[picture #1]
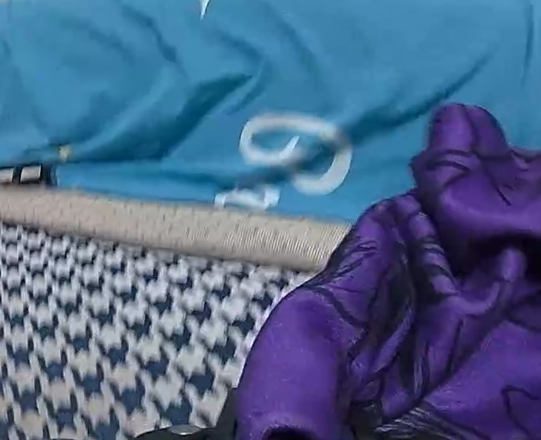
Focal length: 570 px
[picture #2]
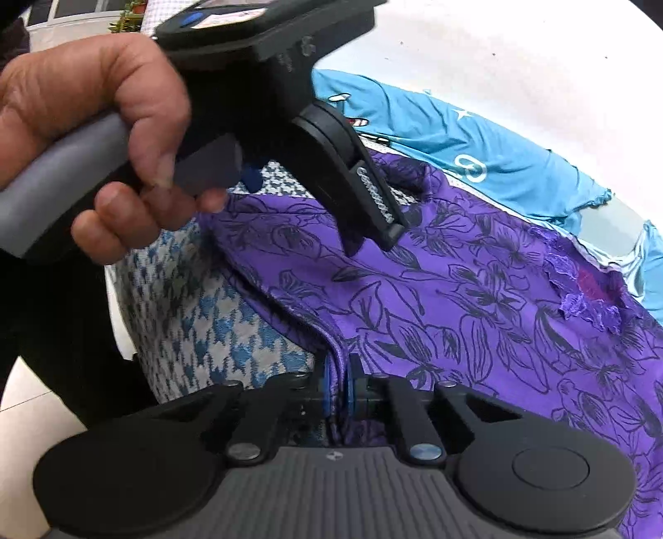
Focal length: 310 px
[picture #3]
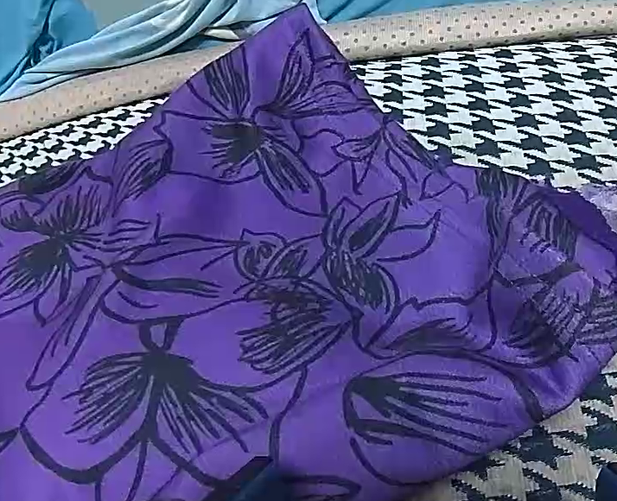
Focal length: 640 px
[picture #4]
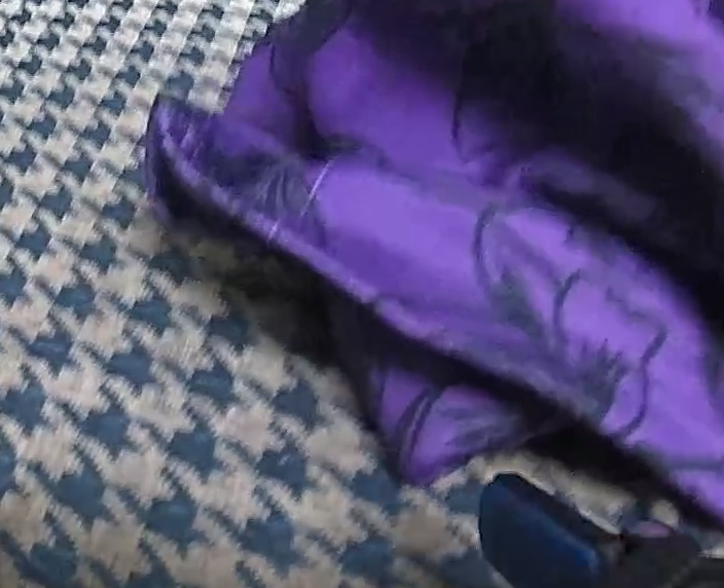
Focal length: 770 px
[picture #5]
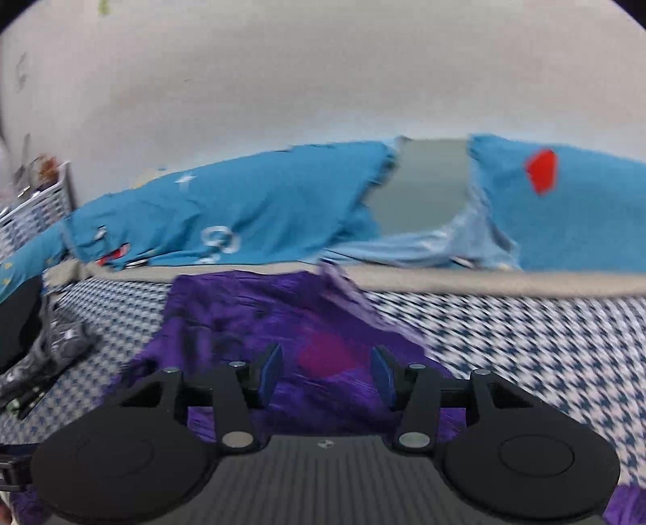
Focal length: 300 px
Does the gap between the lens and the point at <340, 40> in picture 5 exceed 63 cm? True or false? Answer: false
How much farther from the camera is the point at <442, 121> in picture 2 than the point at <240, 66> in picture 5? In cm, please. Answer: 19.5
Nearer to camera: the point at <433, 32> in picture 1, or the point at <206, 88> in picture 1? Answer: point at <433, 32> in picture 1
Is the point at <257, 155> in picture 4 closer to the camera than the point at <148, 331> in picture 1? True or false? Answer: true
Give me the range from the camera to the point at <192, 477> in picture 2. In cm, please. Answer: 4.5
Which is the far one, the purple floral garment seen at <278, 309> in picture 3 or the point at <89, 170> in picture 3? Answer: point at <89, 170> in picture 3
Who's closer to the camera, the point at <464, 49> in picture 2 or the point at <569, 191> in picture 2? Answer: point at <569, 191> in picture 2
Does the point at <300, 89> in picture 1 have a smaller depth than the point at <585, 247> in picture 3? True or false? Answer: false
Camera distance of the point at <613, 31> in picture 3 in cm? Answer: 40.9
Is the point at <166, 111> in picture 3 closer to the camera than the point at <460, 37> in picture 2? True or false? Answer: true
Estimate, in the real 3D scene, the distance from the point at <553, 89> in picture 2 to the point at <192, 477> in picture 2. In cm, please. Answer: 77.7
